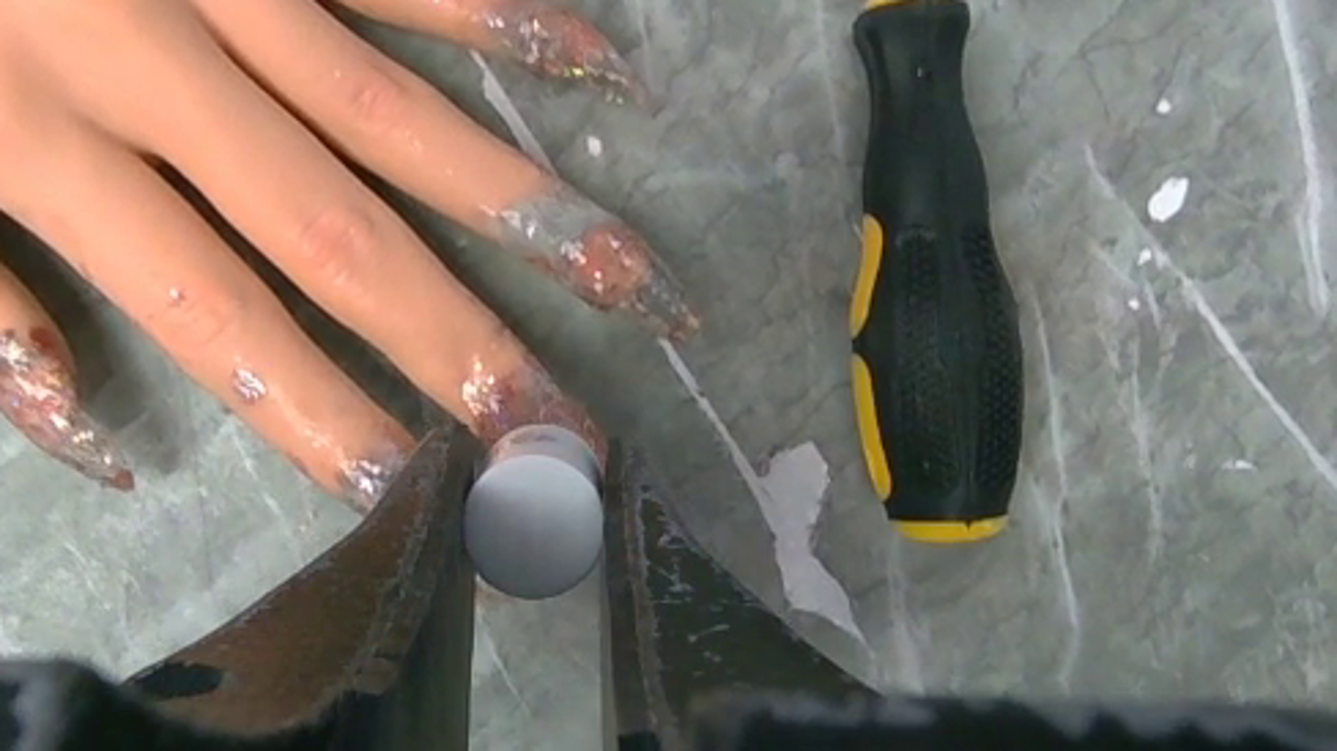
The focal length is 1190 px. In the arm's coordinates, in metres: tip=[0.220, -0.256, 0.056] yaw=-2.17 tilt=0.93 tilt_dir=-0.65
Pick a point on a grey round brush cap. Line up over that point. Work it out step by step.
Grey round brush cap: at (532, 502)
Where the gripper would land: (551, 464)
Error right in the picture ≈ -0.003 m
Error up in the picture ≈ -0.002 m
Picture right, in the arm's axes = (cos(yaw), sin(yaw)) = (cos(-2.17), sin(-2.17)) = (-0.564, -0.826)
Picture up, in the arm's axes = (-sin(yaw), cos(yaw)) = (0.826, -0.564)
Move = error right × picture right + error up × picture up = -0.003 × (-0.564, -0.826) + (-0.002) × (0.826, -0.564) = (0.000, 0.004) m
New position = tip + move = (0.220, -0.256) + (0.000, 0.004) = (0.220, -0.252) m
Length of the move = √(0.000² + 0.004²) = 0.004 m
Lined up to begin with (within 0.02 m)? 0.004 < 0.02, so yes
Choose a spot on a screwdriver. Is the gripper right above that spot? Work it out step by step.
Screwdriver: at (938, 330)
Where the gripper would land: (551, 464)
Error right in the picture ≈ 0.056 m
Error up in the picture ≈ 0.019 m
Picture right, in the arm's axes = (cos(yaw), sin(yaw)) = (cos(-2.17), sin(-2.17)) = (-0.564, -0.826)
Picture up, in the arm's axes = (-sin(yaw), cos(yaw)) = (0.826, -0.564)
Move = error right × picture right + error up × picture up = 0.056 × (-0.564, -0.826) + 0.019 × (0.826, -0.564) = (-0.016, -0.057) m
New position = tip + move = (0.220, -0.256) + (-0.016, -0.057) = (0.204, -0.313) m
Length of the move = √((-0.016)² + (-0.057)²) = 0.059 m
Lined up (within 0.02 m)? 0.059 ≥ 0.02, so no
